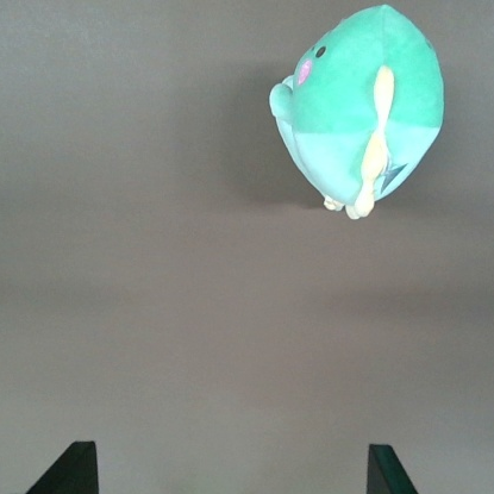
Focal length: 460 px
The plush is approximately 4.6 inches in width.
In camera coordinates, the plush has a depth of 11.2 inches.
